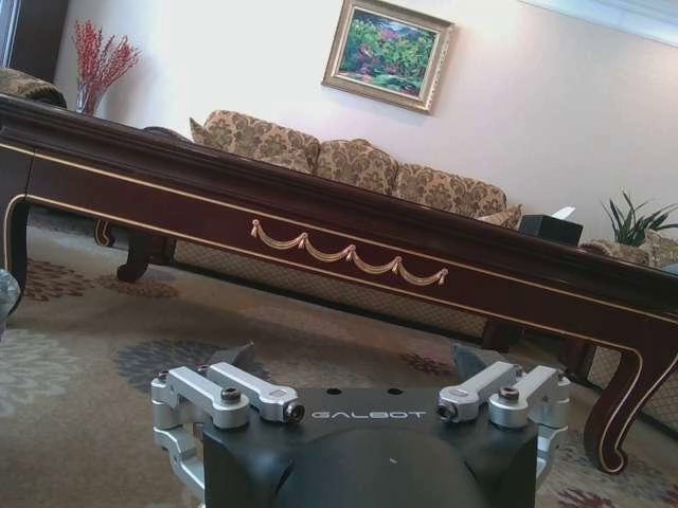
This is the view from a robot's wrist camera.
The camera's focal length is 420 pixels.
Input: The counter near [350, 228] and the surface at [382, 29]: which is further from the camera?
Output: the surface at [382, 29]
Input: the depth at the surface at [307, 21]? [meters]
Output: approx. 2.881 meters
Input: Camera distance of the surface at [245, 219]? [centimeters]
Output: approx. 92.1 centimeters
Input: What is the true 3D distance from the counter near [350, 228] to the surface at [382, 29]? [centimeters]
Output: approx. 251.8 centimeters
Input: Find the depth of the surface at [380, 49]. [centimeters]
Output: approx. 291.1 centimeters
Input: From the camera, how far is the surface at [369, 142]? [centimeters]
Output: approx. 296.8 centimeters
